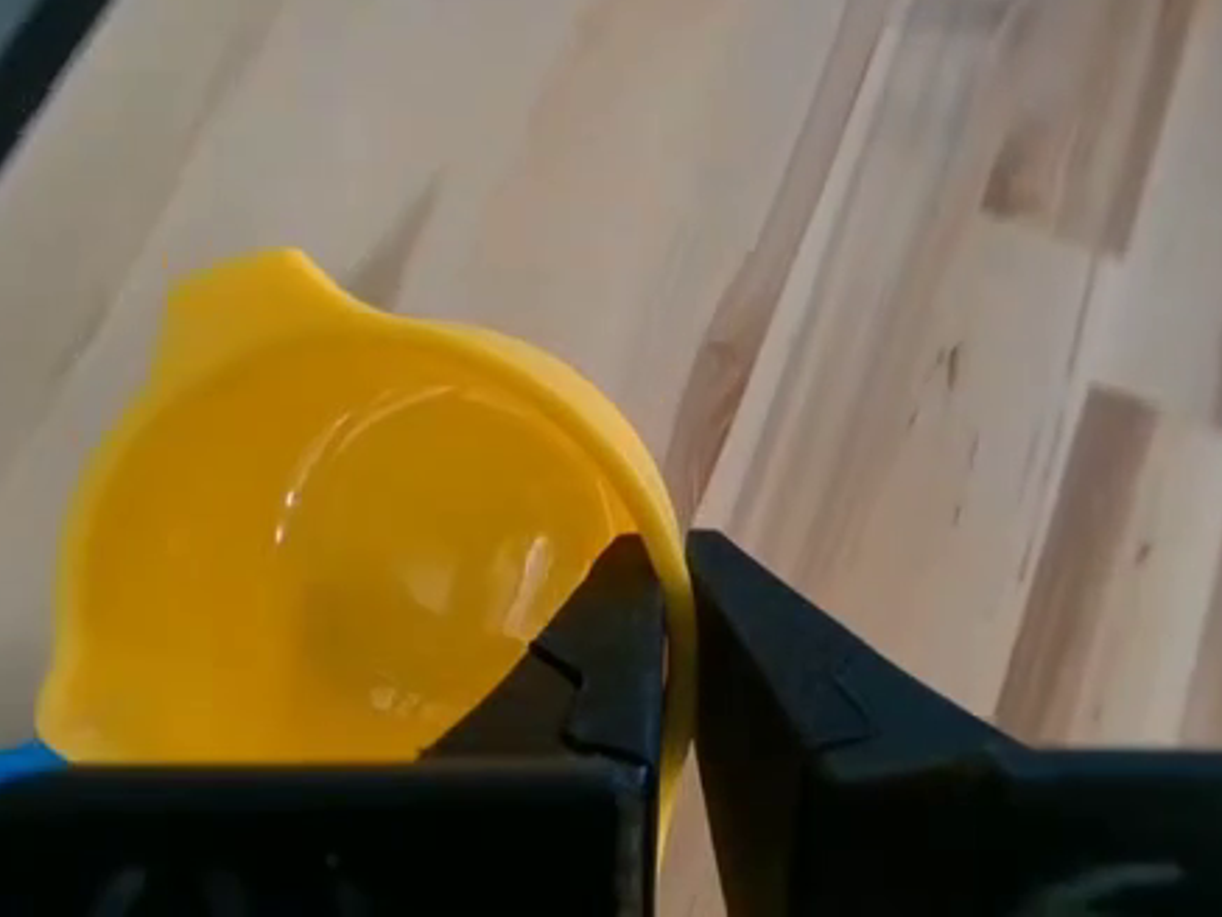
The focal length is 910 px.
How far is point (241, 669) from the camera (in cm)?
12.0
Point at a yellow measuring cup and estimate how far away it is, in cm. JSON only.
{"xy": [367, 482], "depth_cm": 12.6}
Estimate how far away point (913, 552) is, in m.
0.24
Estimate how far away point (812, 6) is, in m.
0.28
